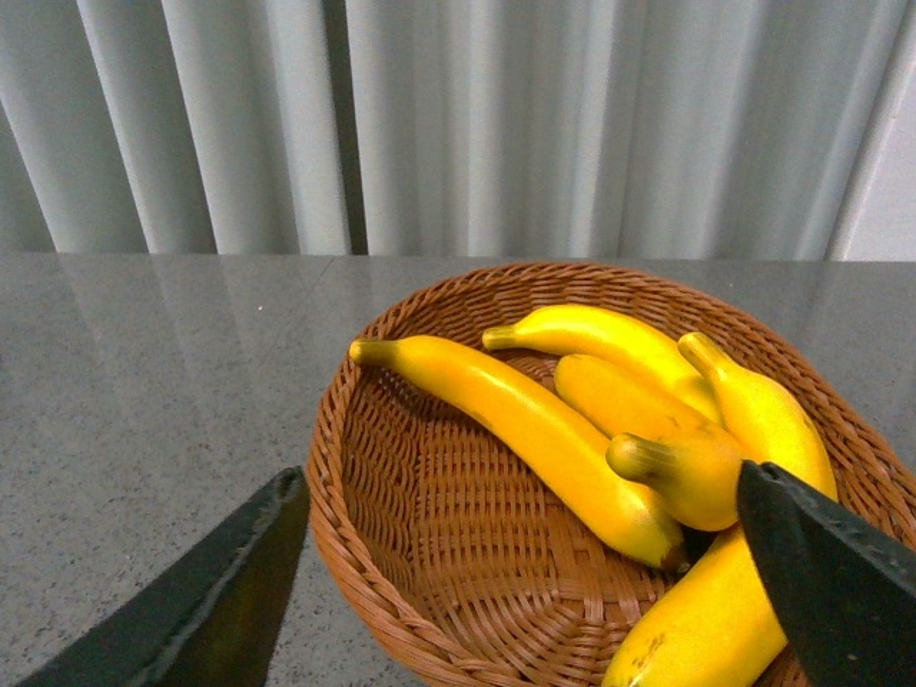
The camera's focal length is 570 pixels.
Do we move right or left to line up with the banana at (x=548, y=435)?

right

How far is the banana at (x=548, y=435) from me, looking through this camera?

approximately 11.4 inches

